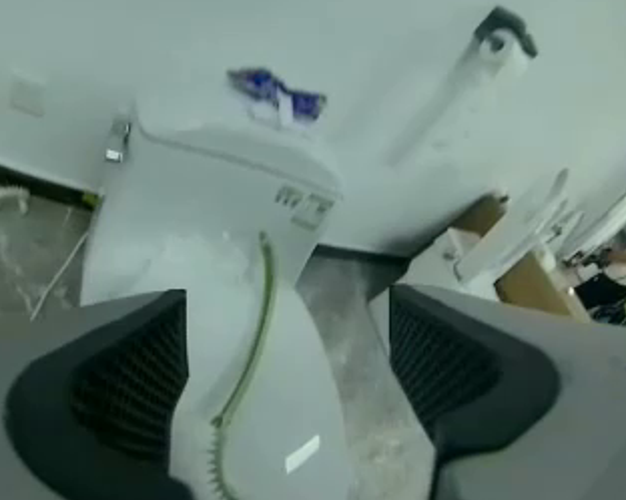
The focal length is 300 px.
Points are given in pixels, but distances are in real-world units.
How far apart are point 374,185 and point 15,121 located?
3.658 ft

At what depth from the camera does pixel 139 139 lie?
1.045 feet

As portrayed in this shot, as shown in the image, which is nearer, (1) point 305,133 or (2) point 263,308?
(1) point 305,133

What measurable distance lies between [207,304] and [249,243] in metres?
0.143

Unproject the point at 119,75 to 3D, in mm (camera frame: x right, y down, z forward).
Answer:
(-411, -340, 482)

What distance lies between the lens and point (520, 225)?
3.385 ft

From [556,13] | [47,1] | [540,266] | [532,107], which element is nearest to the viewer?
[47,1]

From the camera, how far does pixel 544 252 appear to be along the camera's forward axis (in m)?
1.378

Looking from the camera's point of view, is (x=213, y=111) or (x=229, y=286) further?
(x=229, y=286)

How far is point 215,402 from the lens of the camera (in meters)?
0.394

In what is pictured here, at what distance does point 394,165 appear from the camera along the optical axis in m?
1.014

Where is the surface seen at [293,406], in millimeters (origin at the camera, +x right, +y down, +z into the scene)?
(-25, 237, 464)

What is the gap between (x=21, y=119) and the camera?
482mm

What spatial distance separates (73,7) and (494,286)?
180.6cm

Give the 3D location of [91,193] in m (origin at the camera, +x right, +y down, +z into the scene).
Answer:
(-0.632, -0.122, 0.735)

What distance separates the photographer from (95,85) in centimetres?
48.3

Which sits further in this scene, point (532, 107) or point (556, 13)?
point (532, 107)

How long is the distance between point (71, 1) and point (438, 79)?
0.914 m

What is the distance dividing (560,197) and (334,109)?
0.989 m

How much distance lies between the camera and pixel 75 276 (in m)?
0.693

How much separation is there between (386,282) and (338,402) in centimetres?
119.9

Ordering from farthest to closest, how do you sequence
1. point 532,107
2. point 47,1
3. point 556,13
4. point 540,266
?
point 540,266
point 532,107
point 556,13
point 47,1

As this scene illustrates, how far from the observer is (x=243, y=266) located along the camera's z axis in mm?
569
